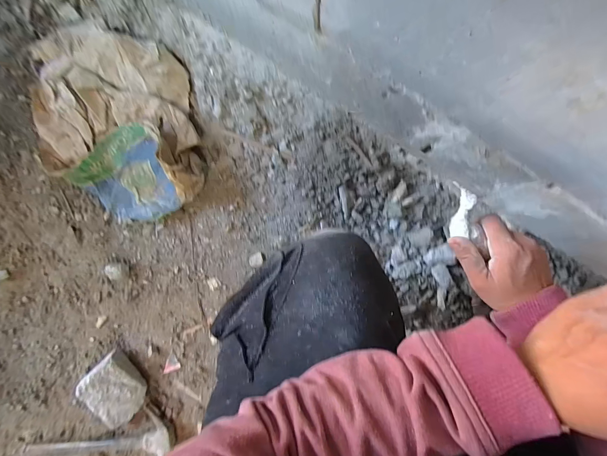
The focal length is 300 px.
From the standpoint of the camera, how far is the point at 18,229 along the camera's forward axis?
0.578 meters

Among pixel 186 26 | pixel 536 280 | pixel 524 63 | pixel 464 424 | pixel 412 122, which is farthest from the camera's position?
pixel 186 26

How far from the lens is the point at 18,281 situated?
1.918 feet

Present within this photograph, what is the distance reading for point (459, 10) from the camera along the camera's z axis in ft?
0.716

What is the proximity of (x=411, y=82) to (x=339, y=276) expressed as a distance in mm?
228

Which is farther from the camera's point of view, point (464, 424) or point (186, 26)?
point (186, 26)

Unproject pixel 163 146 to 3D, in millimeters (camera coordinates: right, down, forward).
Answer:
(-226, -132, 484)

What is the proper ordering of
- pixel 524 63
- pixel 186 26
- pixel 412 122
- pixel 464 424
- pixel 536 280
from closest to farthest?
pixel 464 424 → pixel 524 63 → pixel 536 280 → pixel 412 122 → pixel 186 26

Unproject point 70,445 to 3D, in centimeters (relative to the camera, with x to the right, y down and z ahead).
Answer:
(-44.1, 41.3, 56.9)

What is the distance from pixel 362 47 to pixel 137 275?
53.5cm

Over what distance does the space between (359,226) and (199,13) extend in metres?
0.439

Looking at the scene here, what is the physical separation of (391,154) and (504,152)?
18.2 cm

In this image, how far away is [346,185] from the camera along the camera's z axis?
0.535 metres

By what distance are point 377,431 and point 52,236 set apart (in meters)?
0.661

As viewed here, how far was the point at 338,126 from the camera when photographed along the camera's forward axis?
0.502 metres

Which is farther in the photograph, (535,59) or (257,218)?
(257,218)

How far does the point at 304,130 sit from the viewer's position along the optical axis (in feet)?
1.714

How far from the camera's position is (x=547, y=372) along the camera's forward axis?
0.203 m

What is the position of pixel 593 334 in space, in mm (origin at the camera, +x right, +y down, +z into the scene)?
(183, 67, 189)

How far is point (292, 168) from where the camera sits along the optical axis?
0.544 metres

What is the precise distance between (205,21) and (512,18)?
46.3 cm

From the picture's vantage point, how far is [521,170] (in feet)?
1.166

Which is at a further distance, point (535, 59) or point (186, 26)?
point (186, 26)
